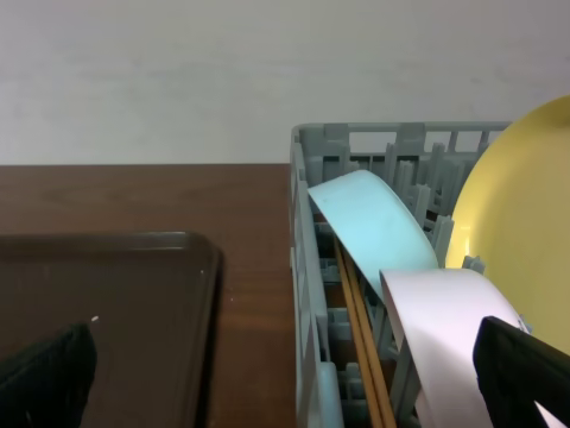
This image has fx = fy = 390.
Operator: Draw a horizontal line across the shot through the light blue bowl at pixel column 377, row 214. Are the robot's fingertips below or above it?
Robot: below
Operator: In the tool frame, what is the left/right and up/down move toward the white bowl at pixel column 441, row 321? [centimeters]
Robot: 6.8 cm right; 3.7 cm down
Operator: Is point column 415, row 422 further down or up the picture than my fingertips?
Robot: down
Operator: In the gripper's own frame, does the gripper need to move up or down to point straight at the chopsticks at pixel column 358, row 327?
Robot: down
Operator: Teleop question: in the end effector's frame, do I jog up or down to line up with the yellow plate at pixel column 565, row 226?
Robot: down
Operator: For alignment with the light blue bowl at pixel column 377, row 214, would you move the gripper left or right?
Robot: right
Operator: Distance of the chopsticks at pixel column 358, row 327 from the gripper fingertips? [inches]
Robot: 8.5 in
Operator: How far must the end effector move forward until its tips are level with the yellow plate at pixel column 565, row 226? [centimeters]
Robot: 15.0 cm
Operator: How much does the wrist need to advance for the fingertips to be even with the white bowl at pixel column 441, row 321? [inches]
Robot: 2.2 in
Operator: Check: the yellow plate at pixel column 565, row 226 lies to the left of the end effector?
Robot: no
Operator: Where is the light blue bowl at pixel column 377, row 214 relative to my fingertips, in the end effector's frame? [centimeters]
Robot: 6.4 cm right; 3.5 cm down; 15.7 cm forward
